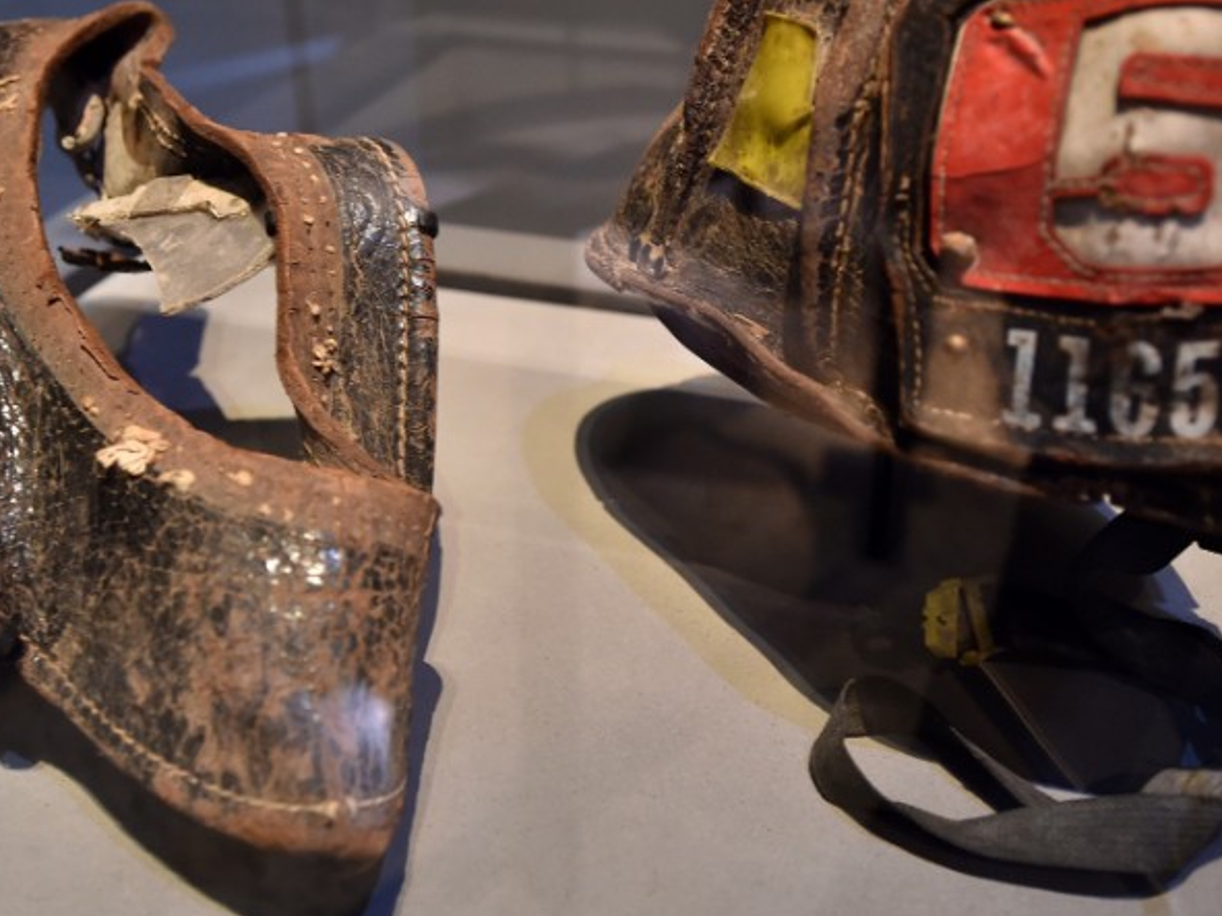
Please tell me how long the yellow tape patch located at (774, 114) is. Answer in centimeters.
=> 5.3 cm.
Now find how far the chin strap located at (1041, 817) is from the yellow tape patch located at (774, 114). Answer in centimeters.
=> 21.5 cm.
